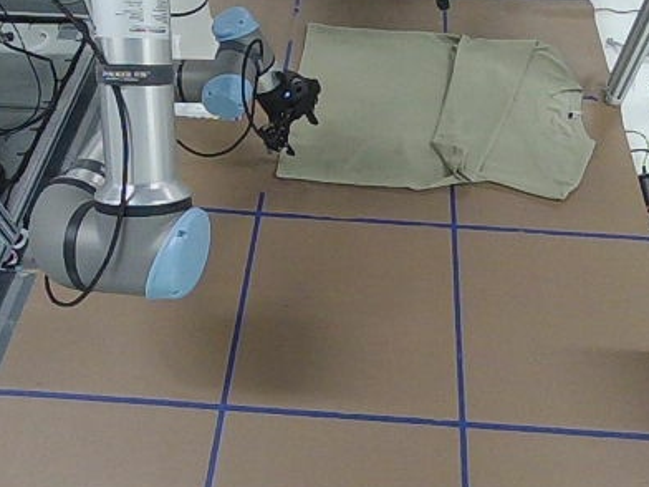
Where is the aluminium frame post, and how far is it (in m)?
(615, 83), 1.383 m
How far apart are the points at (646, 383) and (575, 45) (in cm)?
91.2
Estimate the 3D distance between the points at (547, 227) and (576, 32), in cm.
65.9
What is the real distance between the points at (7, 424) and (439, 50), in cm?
124.3
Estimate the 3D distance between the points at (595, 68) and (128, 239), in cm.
125.5
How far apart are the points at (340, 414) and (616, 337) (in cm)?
51.6
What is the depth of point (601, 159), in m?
1.34
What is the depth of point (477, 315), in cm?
111.9
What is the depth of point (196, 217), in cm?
74.4
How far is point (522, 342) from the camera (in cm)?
108.9
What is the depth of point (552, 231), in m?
1.23
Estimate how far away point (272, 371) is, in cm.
105.6
